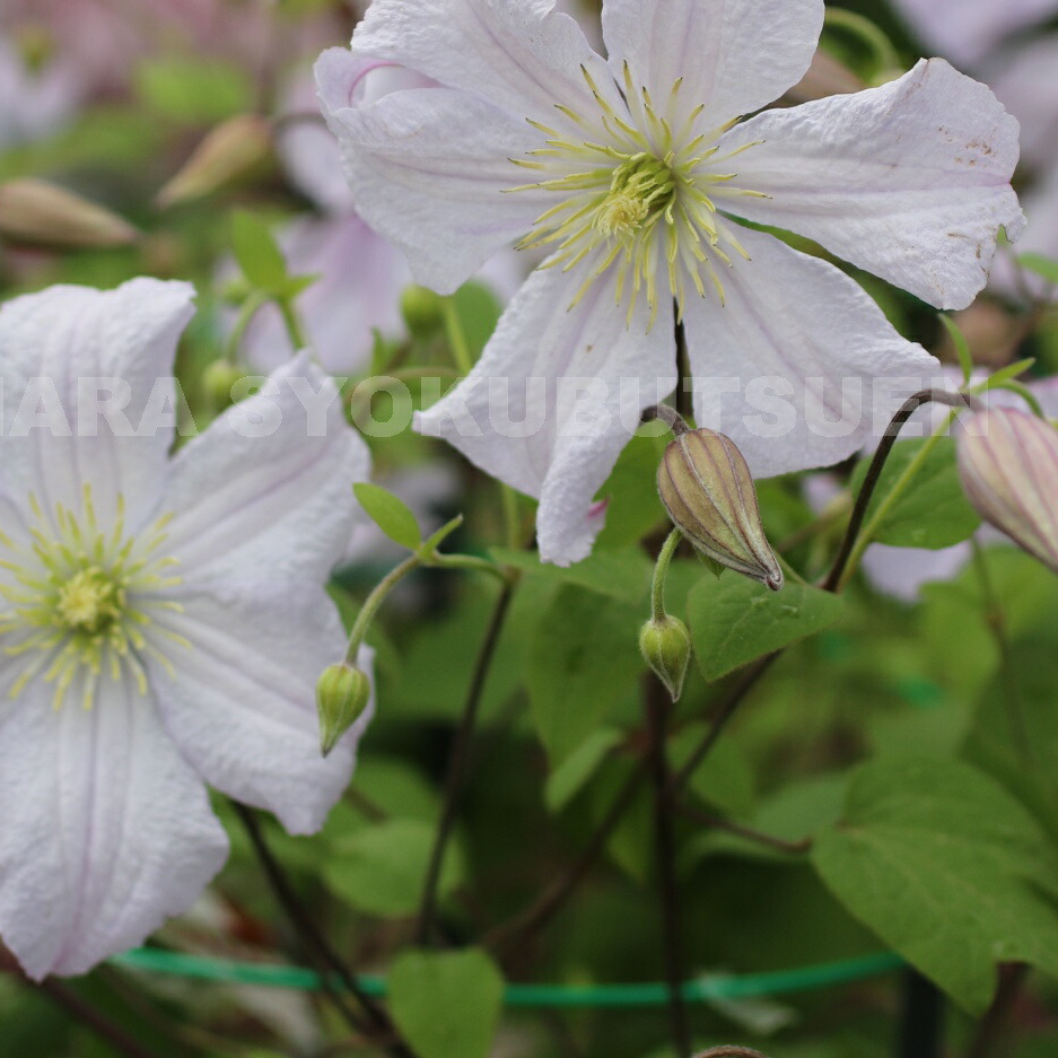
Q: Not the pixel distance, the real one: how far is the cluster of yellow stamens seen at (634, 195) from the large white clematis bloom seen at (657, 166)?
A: 0.5 centimeters
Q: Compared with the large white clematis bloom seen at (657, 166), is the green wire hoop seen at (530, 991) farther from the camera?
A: yes
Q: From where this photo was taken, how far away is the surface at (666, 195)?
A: 28.2 centimeters
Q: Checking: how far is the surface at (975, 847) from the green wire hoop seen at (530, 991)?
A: 7.3 centimeters
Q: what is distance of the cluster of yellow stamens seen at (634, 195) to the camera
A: 28.0 centimeters
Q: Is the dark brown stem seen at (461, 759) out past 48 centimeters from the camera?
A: no
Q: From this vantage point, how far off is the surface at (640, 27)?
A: 26.7 centimeters
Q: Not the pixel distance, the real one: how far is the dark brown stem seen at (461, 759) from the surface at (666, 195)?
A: 7.7 centimeters
